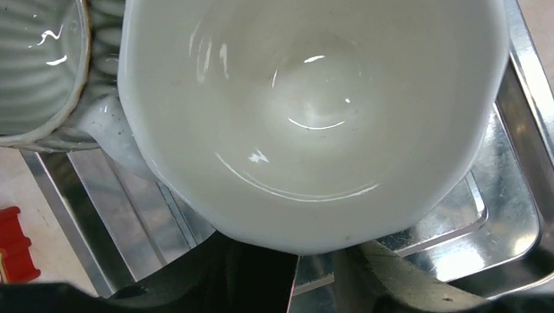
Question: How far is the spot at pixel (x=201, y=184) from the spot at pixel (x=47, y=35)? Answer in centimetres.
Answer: 17.3 cm

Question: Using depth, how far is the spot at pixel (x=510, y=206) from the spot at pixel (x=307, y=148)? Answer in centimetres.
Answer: 13.7 cm

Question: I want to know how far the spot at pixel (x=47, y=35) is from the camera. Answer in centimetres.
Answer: 20.8 cm

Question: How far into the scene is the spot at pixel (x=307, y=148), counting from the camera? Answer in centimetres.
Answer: 9.9 cm

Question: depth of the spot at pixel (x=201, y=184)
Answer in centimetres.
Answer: 8.8 cm

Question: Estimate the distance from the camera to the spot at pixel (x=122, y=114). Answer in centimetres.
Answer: 13.9 cm

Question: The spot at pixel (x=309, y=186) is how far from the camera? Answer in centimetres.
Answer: 9.1 cm

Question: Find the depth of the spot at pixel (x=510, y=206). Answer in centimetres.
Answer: 18.2 cm

